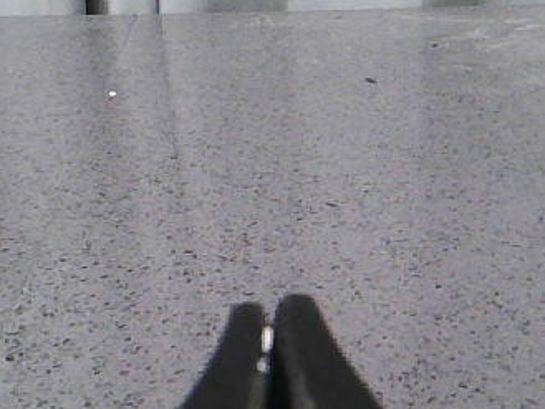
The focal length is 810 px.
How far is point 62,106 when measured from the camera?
18.61 inches

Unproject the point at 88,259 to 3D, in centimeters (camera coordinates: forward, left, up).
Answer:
(32.1, 7.2, -2.1)

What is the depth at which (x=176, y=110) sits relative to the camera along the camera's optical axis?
1.522 feet

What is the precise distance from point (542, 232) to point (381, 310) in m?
0.089

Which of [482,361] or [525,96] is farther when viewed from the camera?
[525,96]

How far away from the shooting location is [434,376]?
10.04 inches

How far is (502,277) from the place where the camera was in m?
0.303

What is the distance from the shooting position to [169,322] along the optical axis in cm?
28.2

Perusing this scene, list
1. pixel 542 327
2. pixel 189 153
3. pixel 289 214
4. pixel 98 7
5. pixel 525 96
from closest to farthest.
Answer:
pixel 542 327, pixel 289 214, pixel 189 153, pixel 525 96, pixel 98 7

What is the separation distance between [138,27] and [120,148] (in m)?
0.239

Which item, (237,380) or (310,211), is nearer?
(237,380)

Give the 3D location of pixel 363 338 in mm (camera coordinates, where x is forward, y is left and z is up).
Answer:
(273, -30, -44)

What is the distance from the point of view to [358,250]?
1.054 ft

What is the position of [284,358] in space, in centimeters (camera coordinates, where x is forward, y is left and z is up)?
(9.6, -0.1, -1.8)

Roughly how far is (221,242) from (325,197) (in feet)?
0.192

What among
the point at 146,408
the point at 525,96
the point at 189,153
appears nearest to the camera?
the point at 146,408

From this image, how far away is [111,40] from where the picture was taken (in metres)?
0.594

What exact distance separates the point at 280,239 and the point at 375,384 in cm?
9.3

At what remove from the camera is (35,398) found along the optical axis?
0.251 m

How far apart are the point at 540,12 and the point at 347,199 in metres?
0.375

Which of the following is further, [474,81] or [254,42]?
[254,42]

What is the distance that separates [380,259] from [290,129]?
139 mm

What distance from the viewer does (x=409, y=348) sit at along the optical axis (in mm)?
268
